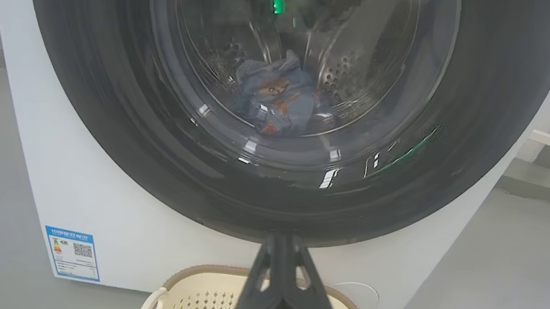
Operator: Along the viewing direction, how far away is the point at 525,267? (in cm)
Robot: The point at 525,267 sits about 90.7 cm away.
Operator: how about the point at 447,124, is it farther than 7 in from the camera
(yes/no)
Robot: yes
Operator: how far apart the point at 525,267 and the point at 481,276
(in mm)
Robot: Somewhere around 210 mm.
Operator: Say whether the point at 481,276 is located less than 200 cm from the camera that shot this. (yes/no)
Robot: yes
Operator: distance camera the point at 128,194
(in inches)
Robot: About 17.7 in.
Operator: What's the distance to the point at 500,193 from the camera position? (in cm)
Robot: Depth: 133.4 cm.
